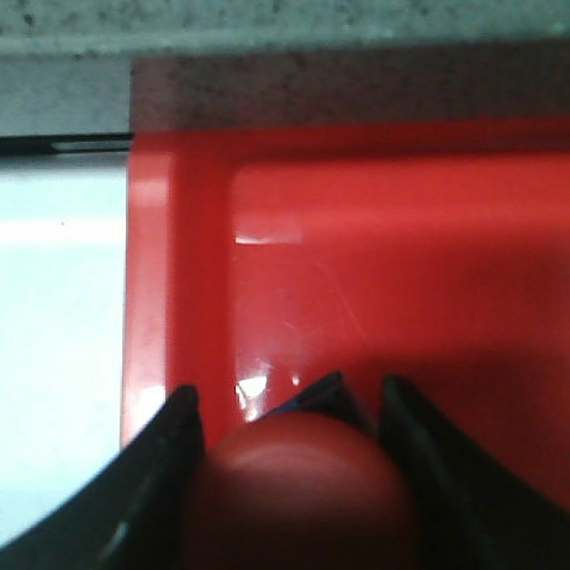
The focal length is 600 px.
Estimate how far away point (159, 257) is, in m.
0.176
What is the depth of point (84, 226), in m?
0.201
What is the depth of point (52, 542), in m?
0.067
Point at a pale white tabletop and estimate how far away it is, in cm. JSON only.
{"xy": [5, 328], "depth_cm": 19.8}
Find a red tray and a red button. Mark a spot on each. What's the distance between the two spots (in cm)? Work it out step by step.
Red tray: at (449, 254), depth ≈ 18.9 cm
Red button: at (310, 494), depth ≈ 8.7 cm
Difference across the image ≈ 5.9 cm
Depth difference = 18.9 - 8.7 = 10.2 cm
Total distance = √(difference across the image² + depth difference²) = √(5.9² + 10.2²) = 11.8 cm
